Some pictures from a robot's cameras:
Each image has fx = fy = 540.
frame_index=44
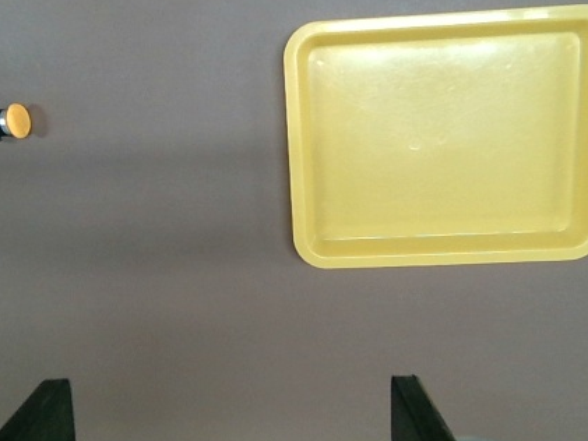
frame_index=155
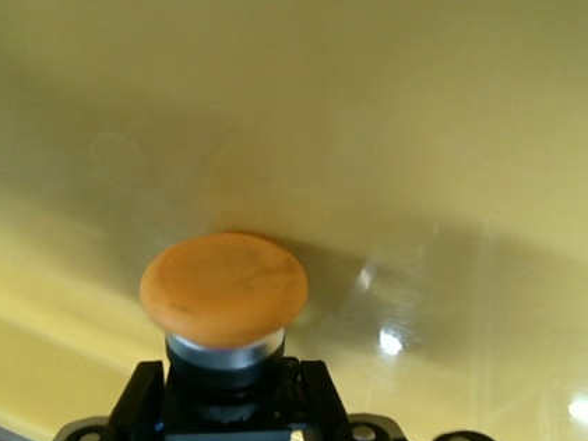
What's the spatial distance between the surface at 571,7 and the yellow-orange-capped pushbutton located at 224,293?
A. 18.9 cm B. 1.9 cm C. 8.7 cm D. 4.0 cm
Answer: C.
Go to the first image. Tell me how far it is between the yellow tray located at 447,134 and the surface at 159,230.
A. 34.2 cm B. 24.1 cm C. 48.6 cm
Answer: A.
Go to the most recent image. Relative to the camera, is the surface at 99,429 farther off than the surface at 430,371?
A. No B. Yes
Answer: A.
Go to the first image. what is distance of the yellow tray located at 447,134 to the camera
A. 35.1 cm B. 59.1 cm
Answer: B.
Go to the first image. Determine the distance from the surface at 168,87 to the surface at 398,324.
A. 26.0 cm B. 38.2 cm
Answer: B.
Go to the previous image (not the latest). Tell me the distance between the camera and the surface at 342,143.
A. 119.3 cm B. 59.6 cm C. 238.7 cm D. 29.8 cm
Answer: B.
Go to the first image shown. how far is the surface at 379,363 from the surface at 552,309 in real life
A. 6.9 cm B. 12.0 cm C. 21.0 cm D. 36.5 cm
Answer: C.
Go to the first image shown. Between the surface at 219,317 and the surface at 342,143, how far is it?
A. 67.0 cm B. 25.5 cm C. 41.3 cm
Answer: B.
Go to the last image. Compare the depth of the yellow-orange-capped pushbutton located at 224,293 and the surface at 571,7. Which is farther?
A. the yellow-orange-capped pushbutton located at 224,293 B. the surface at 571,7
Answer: A.
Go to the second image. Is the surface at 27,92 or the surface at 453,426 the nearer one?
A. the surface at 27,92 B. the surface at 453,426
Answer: A.
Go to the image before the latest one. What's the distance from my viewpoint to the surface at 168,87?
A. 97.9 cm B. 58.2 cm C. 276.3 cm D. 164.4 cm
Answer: B.
